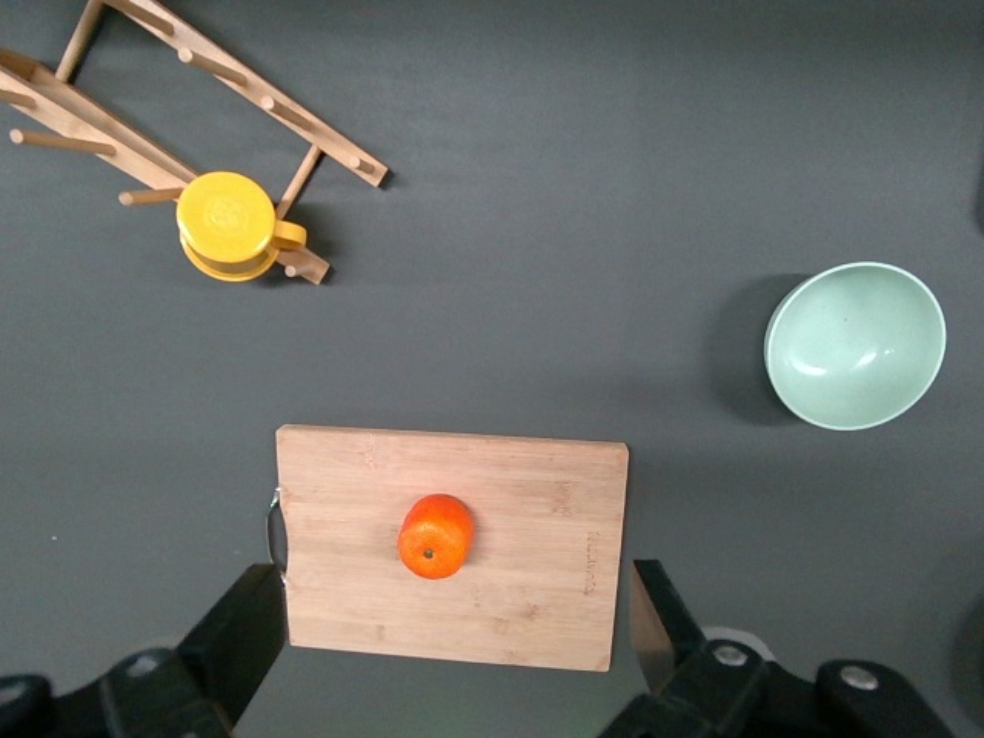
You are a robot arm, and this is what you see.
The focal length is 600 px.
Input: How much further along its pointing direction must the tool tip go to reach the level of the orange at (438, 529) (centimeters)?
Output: The remaining forward travel before the fingers are even with the orange at (438, 529) is 34.5 cm.
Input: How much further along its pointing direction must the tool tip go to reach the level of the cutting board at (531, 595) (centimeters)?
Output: The remaining forward travel before the fingers are even with the cutting board at (531, 595) is 40.3 cm.
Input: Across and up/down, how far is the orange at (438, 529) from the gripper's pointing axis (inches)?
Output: The sideways and vertical offset from the gripper's axis to the orange at (438, 529) is 1.6 in left and 4.0 in down.
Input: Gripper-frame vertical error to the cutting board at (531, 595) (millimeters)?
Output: The gripper's vertical error to the cutting board at (531, 595), expressed in its own frame, is 190 mm down.
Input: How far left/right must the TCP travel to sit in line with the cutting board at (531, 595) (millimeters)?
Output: The left-right offset of the cutting board at (531, 595) with respect to the end effector is 43 mm right.
